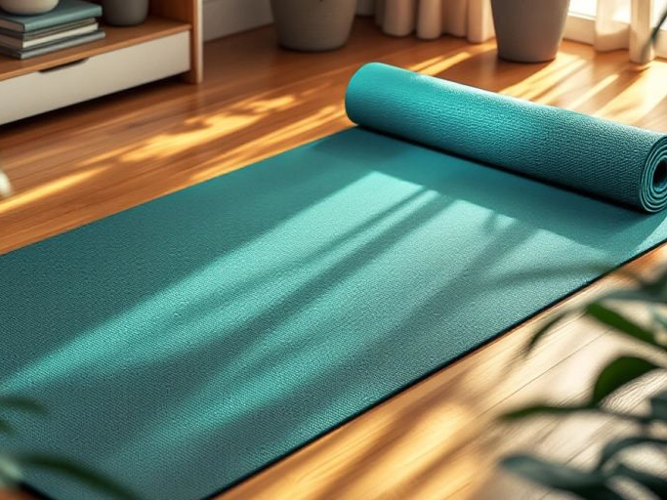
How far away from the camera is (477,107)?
10.4 ft

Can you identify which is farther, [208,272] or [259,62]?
[259,62]

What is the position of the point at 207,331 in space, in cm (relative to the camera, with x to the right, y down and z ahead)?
(-24, 15, 233)

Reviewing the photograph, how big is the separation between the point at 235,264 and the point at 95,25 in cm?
126

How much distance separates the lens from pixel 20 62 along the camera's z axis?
11.0 ft

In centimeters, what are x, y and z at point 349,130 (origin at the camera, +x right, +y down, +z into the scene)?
(4, -33, 346)

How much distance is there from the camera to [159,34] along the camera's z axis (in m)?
3.69

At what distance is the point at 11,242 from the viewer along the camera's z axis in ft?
8.86

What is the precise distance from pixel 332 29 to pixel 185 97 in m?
0.74

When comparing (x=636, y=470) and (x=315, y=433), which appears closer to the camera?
(x=636, y=470)

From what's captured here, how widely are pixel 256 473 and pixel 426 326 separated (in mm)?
589

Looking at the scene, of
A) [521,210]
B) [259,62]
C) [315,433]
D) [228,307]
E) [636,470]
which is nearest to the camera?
[636,470]

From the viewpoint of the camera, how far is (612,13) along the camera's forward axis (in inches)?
168

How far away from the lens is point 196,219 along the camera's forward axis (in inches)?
112

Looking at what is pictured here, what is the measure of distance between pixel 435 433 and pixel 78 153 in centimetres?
157

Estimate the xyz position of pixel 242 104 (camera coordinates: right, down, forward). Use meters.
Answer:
(-0.27, -0.43, 3.70)

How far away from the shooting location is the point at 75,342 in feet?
7.46

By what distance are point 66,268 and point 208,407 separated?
653 mm

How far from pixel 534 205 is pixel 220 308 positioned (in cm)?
92

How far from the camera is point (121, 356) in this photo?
2.23 m

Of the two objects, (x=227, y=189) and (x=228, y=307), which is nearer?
(x=228, y=307)

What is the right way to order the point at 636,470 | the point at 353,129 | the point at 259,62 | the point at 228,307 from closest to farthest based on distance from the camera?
the point at 636,470
the point at 228,307
the point at 353,129
the point at 259,62

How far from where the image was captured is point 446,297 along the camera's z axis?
2.50 metres
